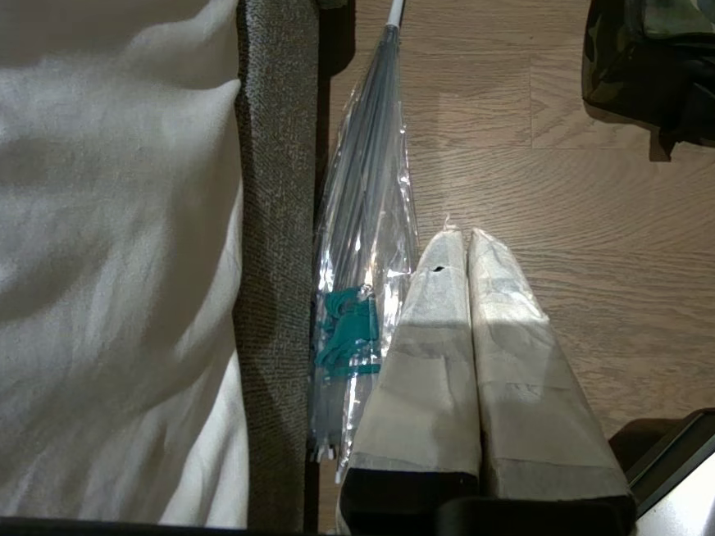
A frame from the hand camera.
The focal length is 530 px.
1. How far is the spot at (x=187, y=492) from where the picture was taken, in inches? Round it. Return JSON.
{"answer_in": 11}
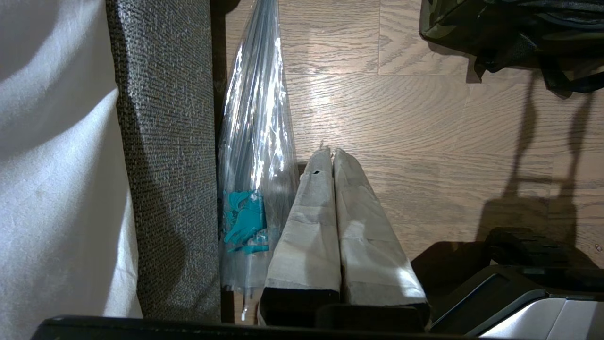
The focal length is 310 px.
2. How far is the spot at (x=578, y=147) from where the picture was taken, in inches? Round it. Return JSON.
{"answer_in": 21}
